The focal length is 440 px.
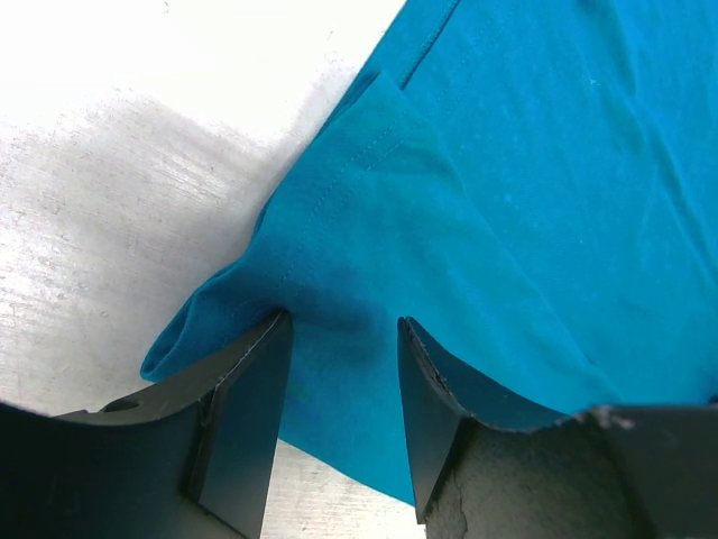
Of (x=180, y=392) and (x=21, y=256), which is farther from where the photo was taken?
(x=21, y=256)

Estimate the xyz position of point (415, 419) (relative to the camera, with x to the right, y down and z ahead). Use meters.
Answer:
(0.013, 0.033, 0.100)

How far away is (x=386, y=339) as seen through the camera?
17.4cm

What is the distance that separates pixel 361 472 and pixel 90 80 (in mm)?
169

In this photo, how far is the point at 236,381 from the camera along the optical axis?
8.9 cm

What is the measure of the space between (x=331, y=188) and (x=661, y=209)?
0.685 ft

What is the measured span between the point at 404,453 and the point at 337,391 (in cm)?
5.1

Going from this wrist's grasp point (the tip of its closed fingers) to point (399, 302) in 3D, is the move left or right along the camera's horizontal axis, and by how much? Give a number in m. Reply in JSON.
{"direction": "right", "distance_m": 0.022}

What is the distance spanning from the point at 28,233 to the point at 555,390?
0.25 m

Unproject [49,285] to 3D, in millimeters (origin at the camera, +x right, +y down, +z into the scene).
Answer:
(-83, 3, 118)

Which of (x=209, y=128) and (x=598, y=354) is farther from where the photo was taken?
(x=598, y=354)

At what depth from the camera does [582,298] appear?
9.20 inches

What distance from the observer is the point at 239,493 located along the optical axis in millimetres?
93

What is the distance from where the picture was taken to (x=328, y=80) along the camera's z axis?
5.53 inches

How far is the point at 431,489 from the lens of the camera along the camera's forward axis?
0.08 meters

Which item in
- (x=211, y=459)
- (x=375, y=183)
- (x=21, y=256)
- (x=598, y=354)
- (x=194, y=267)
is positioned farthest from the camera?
(x=598, y=354)

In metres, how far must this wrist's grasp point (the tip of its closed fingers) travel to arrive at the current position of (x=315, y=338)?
0.02

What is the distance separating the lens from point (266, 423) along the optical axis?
0.384ft

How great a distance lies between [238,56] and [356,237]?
0.07 meters

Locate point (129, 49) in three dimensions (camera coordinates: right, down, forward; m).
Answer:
(-0.059, -0.058, 0.113)

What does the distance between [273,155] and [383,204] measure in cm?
4.3

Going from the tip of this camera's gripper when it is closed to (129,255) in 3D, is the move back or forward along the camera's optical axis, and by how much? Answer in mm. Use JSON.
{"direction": "back", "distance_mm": 24}

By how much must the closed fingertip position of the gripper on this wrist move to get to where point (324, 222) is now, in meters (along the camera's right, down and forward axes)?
(-0.006, -0.035, 0.001)

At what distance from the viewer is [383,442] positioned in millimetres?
187

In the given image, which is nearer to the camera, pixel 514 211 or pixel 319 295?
pixel 319 295

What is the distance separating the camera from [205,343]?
0.14m

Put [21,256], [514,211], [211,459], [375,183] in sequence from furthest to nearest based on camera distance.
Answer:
1. [514,211]
2. [375,183]
3. [21,256]
4. [211,459]
